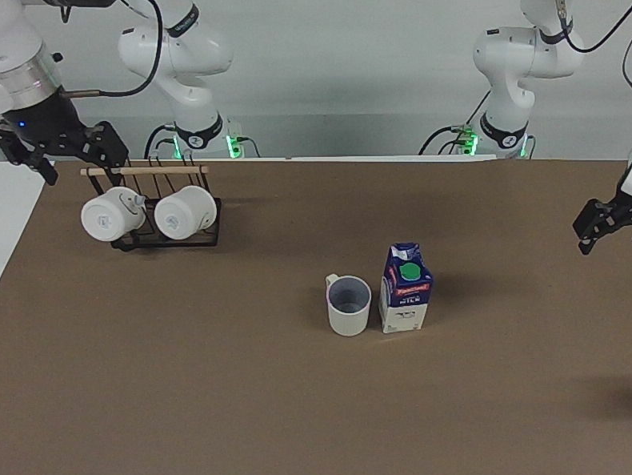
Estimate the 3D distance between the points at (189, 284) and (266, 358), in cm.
24.2
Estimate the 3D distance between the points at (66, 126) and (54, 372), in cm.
53.1
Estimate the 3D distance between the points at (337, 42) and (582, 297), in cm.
115.1
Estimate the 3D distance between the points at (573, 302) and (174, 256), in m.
0.851
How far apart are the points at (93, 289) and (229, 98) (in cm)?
103.5
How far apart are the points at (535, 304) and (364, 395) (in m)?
0.404
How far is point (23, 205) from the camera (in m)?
1.141
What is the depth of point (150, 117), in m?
1.856
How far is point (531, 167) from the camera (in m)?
1.242
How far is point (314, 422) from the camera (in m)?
0.862
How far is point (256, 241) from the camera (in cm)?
109.7
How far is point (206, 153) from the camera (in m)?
1.316
